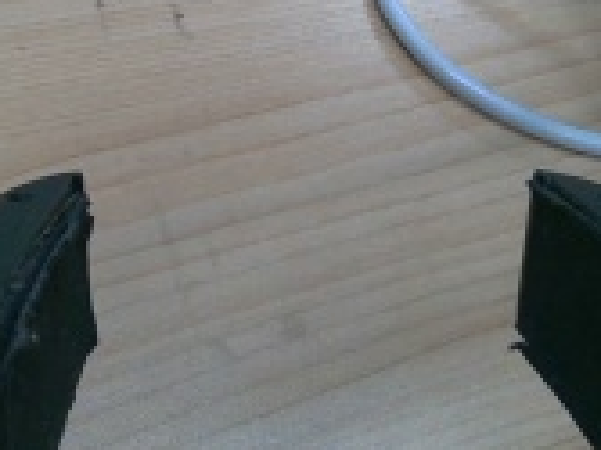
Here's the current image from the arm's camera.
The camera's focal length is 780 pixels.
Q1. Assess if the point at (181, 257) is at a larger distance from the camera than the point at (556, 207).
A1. yes

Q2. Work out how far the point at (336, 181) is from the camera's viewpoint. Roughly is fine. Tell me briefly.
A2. Approximately 8 inches.

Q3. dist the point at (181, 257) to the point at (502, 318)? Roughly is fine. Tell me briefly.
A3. Roughly 3 inches.

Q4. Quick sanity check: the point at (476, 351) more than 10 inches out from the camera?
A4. no

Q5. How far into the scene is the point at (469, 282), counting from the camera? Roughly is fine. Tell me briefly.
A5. Looks like 7 inches.

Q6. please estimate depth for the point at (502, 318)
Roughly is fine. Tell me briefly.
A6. 7 inches.

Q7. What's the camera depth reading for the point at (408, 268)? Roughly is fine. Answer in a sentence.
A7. That's 7 inches.

